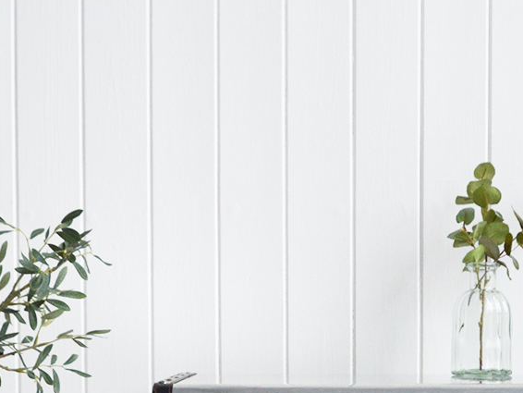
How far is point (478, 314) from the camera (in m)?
1.840
